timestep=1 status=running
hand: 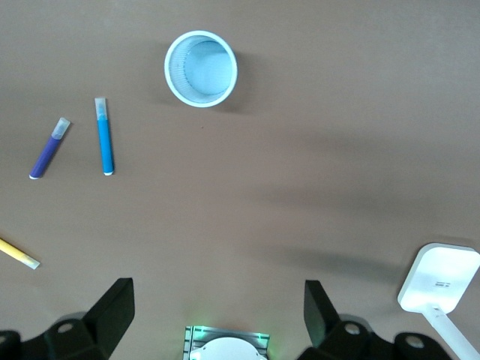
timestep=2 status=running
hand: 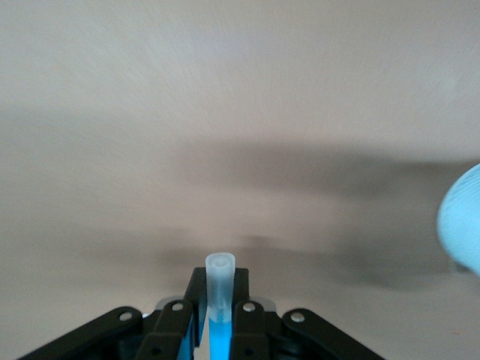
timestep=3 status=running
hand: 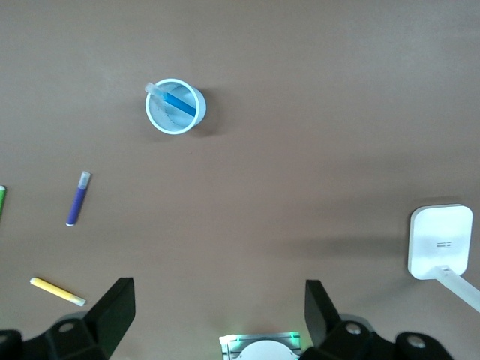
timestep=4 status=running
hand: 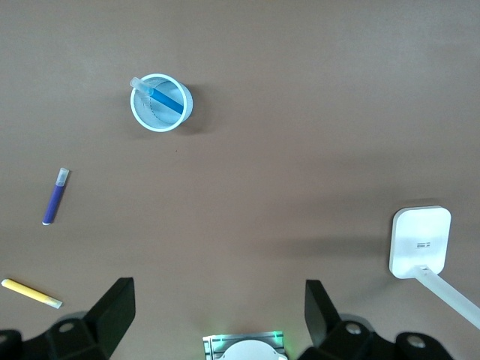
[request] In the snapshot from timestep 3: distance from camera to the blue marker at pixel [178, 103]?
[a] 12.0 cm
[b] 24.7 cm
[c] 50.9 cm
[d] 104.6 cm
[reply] c
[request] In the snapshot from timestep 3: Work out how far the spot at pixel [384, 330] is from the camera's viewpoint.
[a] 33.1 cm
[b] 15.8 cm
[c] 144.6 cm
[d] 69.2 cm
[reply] d
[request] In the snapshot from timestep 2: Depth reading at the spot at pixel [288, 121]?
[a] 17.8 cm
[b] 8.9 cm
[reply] a
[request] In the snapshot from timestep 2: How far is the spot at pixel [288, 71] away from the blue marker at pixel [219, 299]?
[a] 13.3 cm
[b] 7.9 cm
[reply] a
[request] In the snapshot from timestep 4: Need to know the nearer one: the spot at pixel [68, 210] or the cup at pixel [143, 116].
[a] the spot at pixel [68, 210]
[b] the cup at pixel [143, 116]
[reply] b
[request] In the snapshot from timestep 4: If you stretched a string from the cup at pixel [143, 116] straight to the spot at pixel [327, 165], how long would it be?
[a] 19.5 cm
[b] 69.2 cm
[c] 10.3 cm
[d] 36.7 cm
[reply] d
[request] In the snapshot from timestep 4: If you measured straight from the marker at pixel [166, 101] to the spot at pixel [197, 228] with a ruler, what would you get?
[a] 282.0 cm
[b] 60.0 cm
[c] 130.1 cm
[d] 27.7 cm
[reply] d
